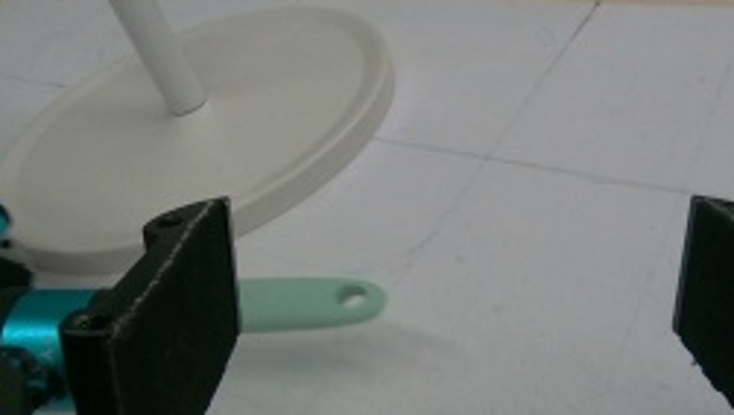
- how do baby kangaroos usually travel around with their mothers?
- they ride in their mother's pouch.
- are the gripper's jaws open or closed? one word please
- open
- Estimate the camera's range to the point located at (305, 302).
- Approximately 17.6 cm.
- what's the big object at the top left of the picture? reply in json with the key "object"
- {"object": "round off-white base with a pole"}
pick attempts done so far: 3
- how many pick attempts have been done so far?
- 3 pick attempts have been done so far.
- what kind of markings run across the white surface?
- thin, faint dark lines
